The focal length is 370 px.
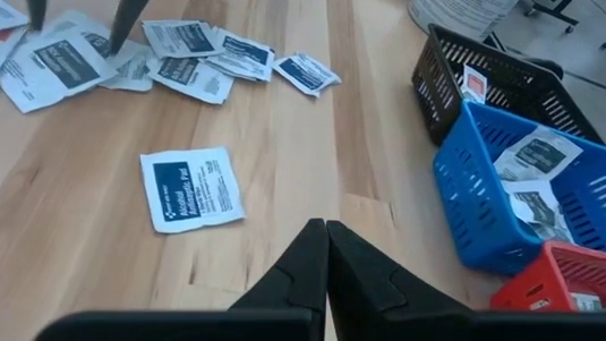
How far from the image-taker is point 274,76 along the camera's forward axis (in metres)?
0.29

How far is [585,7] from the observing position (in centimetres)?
471.9

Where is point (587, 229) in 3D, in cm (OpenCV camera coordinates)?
(22.6, 4.7, 29.9)

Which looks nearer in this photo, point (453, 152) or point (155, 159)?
point (155, 159)

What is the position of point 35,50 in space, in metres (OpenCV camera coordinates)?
(-0.161, -0.072, 0.214)

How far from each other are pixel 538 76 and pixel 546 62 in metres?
0.08

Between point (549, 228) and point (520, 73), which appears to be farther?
point (520, 73)

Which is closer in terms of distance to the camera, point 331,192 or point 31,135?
point 31,135

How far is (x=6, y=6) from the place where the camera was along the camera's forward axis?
0.23m

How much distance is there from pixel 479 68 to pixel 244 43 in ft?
0.76

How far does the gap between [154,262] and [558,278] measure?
0.20 m

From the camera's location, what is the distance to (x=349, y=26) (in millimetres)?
394

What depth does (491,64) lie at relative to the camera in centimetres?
36.5

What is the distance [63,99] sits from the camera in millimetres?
205

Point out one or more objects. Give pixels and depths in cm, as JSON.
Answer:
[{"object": "lone packet", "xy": [194, 188], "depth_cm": 20.2}]

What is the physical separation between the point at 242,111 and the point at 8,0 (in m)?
0.17

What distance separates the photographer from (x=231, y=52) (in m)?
0.28

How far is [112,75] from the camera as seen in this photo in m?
0.23
